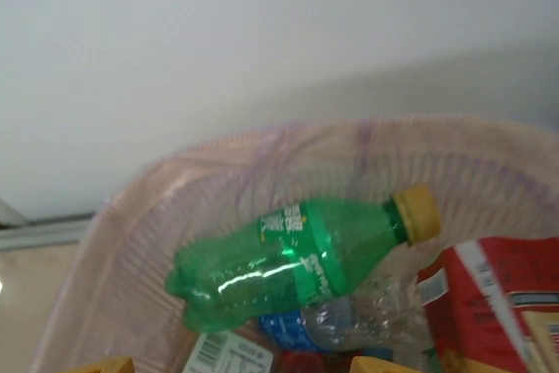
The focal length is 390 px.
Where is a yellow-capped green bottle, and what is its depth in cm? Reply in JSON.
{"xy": [293, 261], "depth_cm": 20.8}
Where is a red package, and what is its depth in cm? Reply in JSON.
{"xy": [495, 297], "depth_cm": 15.5}
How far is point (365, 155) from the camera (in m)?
0.209
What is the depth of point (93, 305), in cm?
20.6
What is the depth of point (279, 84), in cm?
46.3
